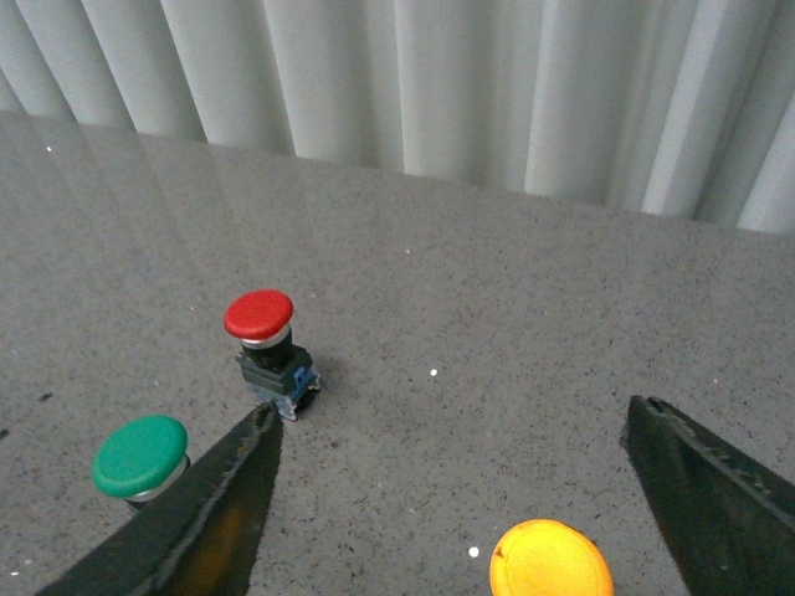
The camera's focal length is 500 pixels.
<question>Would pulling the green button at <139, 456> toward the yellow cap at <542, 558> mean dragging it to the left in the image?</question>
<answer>No.</answer>
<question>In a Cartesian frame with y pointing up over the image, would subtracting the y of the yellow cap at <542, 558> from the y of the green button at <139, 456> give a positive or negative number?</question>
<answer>Positive.</answer>
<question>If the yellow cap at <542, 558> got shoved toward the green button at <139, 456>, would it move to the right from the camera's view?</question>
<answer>No.</answer>
